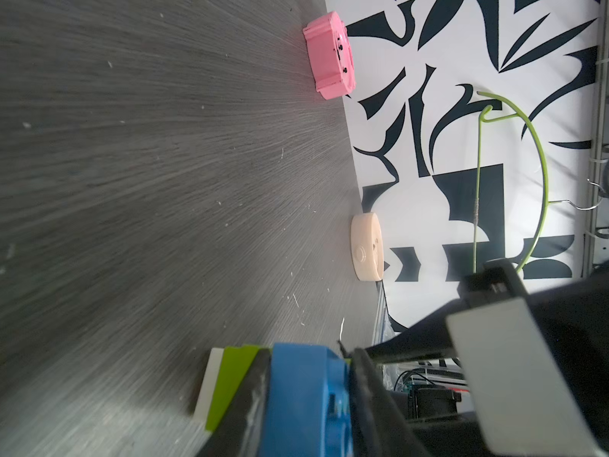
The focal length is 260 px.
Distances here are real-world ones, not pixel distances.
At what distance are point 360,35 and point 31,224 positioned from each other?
2.025ft

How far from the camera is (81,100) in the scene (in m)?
0.101

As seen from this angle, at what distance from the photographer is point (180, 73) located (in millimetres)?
148

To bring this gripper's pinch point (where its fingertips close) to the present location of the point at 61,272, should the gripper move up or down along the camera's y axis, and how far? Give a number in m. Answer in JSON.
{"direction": "up", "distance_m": 0.033}

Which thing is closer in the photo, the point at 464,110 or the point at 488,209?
the point at 464,110

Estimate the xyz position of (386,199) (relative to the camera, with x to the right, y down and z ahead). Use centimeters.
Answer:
(20.2, -6.8, 62.9)

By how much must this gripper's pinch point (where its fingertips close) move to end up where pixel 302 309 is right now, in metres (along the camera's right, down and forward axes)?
(-0.003, 0.031, 0.169)

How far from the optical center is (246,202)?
196mm

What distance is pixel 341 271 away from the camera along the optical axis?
40.3cm

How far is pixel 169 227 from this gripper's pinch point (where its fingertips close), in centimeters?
9.3

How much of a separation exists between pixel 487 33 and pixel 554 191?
31.6 cm

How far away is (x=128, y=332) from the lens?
0.366 ft

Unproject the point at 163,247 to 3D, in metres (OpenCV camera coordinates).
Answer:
(-0.071, 0.009, 0.129)

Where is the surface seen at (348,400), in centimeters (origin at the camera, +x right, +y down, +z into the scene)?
(1.4, 5.1, 8.2)

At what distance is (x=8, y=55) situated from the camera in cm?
8.3

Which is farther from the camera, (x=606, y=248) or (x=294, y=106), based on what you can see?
(x=606, y=248)

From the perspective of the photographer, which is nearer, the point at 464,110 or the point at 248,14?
the point at 248,14

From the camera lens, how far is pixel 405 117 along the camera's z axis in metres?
0.551

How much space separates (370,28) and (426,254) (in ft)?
1.624

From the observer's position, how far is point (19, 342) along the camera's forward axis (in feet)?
0.269

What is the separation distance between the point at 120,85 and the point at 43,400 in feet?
0.387

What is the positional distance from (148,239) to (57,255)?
34 mm

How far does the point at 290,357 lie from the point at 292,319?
0.171 metres

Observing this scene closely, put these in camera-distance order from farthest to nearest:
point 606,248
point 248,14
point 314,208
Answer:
point 606,248 → point 314,208 → point 248,14

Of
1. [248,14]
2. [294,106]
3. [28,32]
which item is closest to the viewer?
[28,32]

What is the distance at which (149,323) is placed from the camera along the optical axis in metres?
0.120

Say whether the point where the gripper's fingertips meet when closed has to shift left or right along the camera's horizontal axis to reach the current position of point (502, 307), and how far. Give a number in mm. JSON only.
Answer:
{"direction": "right", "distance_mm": 46}
